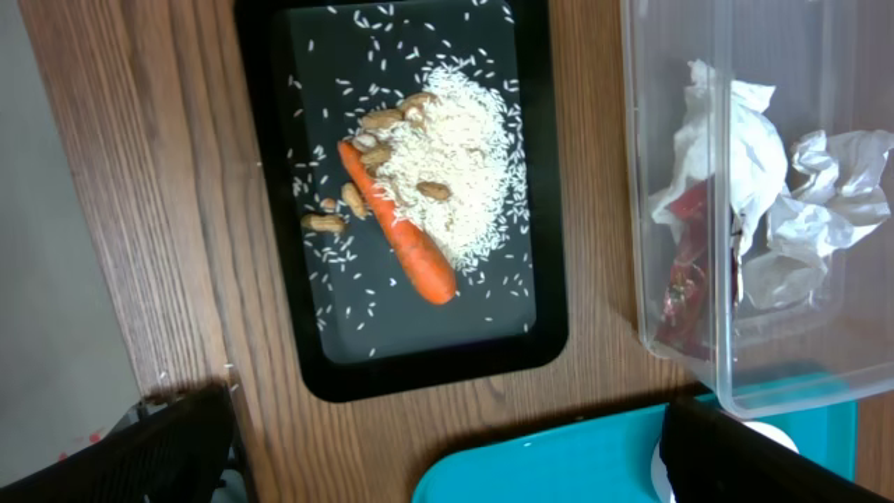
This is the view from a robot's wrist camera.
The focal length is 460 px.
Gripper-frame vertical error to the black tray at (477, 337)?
down 14.1 cm
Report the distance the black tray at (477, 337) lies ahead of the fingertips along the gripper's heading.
21.6 cm
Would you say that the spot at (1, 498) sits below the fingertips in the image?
yes
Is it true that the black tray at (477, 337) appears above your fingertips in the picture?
yes
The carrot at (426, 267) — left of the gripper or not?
yes
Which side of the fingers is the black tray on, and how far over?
right 2.2 cm
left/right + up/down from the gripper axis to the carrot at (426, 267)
left 1.5 cm and down 7.4 cm
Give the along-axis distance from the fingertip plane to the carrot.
20.4 cm
